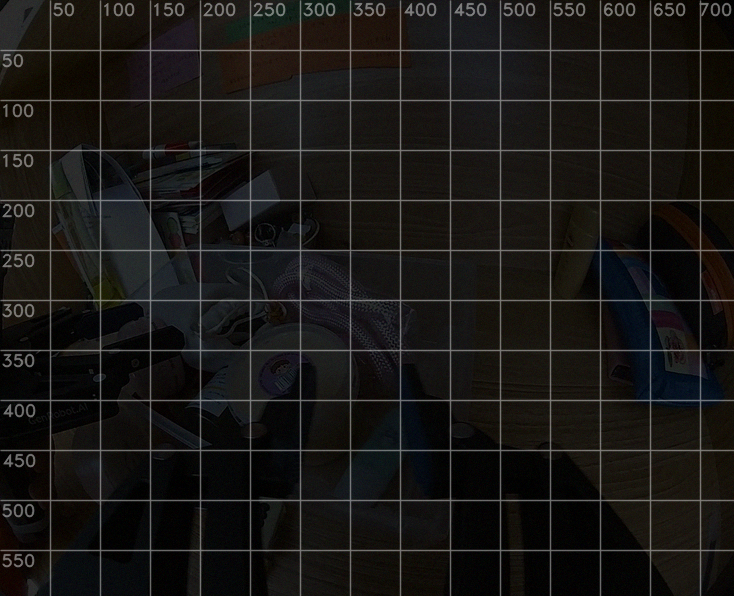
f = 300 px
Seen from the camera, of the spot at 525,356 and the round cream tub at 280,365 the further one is the spot at 525,356.
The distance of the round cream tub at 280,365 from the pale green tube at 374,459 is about 0.073 m.
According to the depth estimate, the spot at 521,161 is 0.248 m from the camera.
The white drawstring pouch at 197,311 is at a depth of 0.175 m.
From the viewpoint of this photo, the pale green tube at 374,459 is 0.151 m away.
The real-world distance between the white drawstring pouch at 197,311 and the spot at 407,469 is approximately 0.164 m.
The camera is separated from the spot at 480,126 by 0.240 m.
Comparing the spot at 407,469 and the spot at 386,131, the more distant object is the spot at 386,131.
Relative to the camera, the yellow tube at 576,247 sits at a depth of 0.237 m.
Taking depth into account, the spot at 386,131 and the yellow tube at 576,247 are 0.216 m apart.
